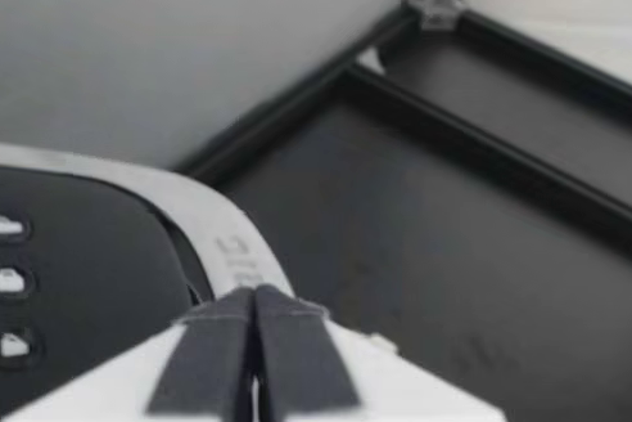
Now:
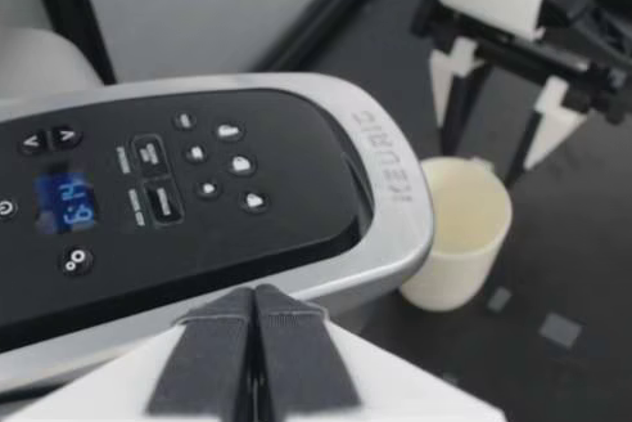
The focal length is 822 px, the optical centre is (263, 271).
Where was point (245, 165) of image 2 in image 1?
[17, 284]
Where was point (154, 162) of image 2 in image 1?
out of view
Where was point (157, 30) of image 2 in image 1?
[17, 123]
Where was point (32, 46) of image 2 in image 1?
out of view
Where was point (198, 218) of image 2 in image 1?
out of view
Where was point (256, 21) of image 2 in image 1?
[146, 141]
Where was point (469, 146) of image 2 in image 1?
[370, 321]
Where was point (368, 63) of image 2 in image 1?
[267, 212]
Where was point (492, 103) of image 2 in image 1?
[400, 278]
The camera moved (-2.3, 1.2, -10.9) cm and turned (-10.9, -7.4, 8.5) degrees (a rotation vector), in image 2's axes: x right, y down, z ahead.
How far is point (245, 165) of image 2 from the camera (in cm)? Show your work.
In image 1: (17, 284)
Lens distortion: small
With the camera's turn undone = (17, 284) rotated by (10.9, 7.4, -8.5) degrees = (120, 157)
Parallax in x = 120 - 245 = -125 px
Pixels from centre = 120 - 263 = -143 px
Depth = (focal length · move right - pixels from centre · move ahead) / parallax = (822 · (-2.3) - (-143) · (-10.9)) / (-125) = (-1890.6 - 1558.7) / (-125) = -3449.3 / (-125) = 27.6 cm
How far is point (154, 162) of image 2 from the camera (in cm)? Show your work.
In image 1: out of view, so can't triangulate
Estimated depth ≈ 27.0 cm
